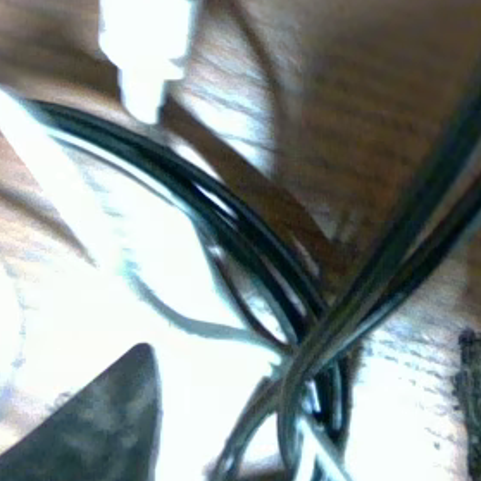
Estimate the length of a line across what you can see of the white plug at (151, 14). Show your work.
Real size: about 1.8 cm
Edges: (101, 13), (197, 16)
Apparent size = sqrt((197 - 101)^2 + (16 - 13)^2) = 96 px
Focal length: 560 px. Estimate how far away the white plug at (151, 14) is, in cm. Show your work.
Distance = focal length * real size / apparent size = 560 * 1.8 / 96 = 10.5 cm
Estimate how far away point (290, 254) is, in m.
0.105
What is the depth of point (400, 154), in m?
0.100
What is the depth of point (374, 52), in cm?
9.5
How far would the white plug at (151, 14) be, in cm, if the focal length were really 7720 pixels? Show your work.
Distance = focal length * real size / apparent size = 7720 * 1.8 / 96 = 144.8 cm
